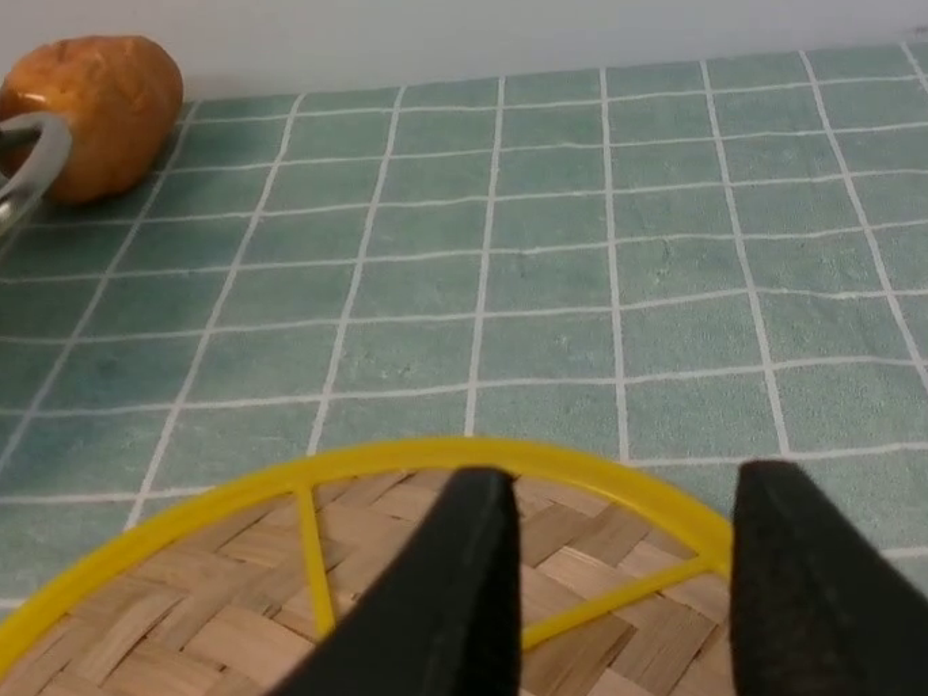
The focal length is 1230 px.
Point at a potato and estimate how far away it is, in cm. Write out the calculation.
Pixel: (92, 98)
Opposite edges: (56, 41), (142, 180)
Apparent size = sqrt((142 - 56)**2 + (180 - 41)**2) = 163 px
True size ~ 5.8 cm
Distance from the camera = focal length * true size / apparent size = 1230 * 5.8 / 163 = 43.8 cm
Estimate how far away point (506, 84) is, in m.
0.52
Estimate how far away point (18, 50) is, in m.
0.53
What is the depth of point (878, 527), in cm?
30.3
